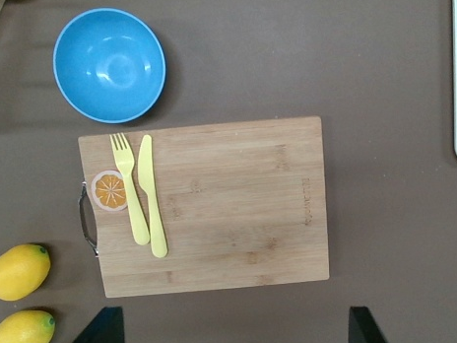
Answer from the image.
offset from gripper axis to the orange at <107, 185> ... 201 mm left; 10 mm up
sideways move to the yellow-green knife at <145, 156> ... 148 mm left
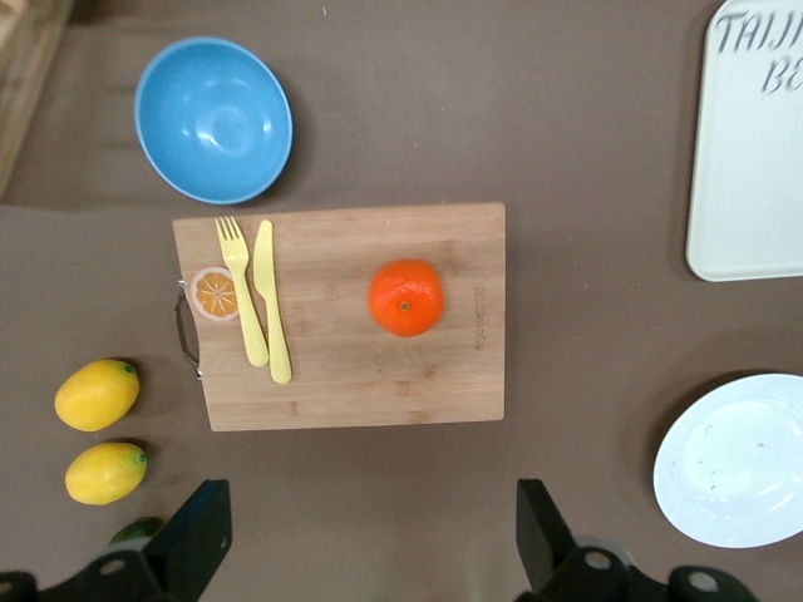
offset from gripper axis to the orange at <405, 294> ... 10 mm right; 49 mm up
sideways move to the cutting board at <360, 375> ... 39 mm left
